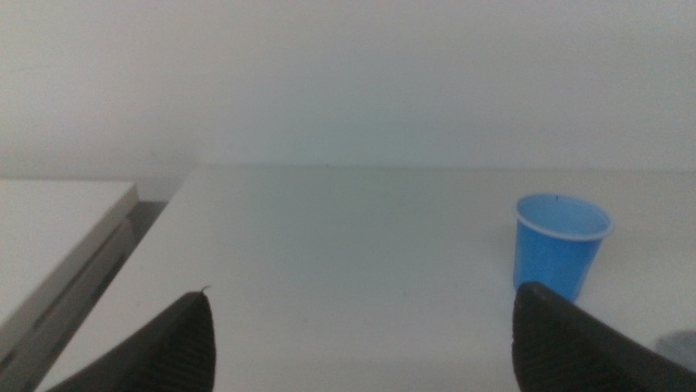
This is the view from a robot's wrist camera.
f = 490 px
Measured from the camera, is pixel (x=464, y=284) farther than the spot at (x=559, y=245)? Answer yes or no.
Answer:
yes
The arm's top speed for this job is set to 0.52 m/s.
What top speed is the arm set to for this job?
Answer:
The arm's top speed is set to 0.52 m/s.
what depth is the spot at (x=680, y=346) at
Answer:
14 inches from the camera.
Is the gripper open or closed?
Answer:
Open
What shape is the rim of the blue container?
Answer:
Round
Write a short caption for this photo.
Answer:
A robot gripper reaches over a pale tabletop with a container standing on the right.
